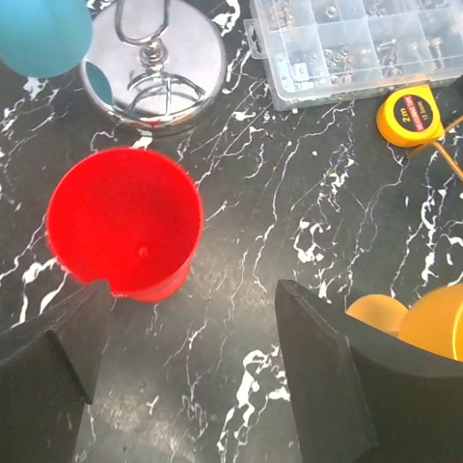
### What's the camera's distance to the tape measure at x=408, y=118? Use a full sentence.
From the viewpoint of this photo, the tape measure at x=408, y=118 is 16.0 inches away.

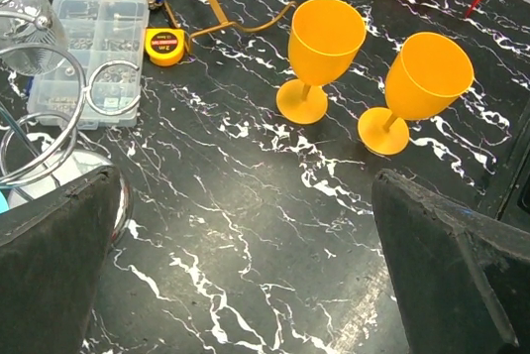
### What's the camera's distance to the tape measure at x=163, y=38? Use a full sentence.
From the viewpoint of this photo, the tape measure at x=163, y=38 is 24.7 inches away.

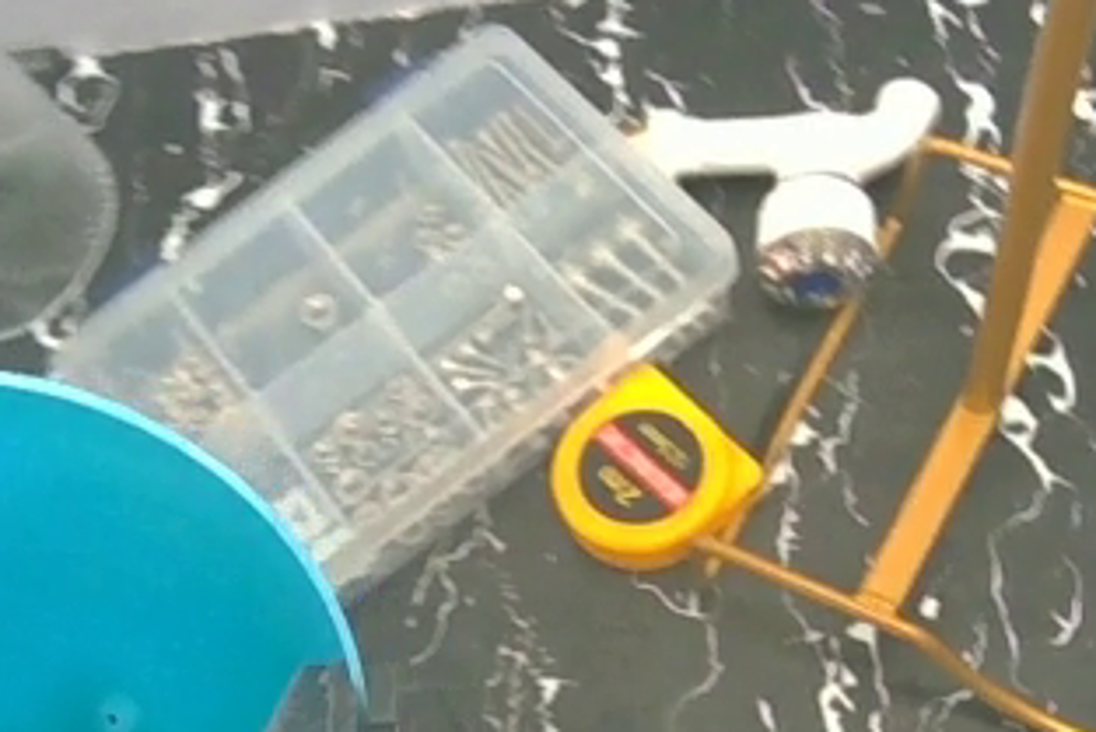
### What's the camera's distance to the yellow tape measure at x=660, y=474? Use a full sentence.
From the viewpoint of this photo, the yellow tape measure at x=660, y=474 is 18.9 inches away.

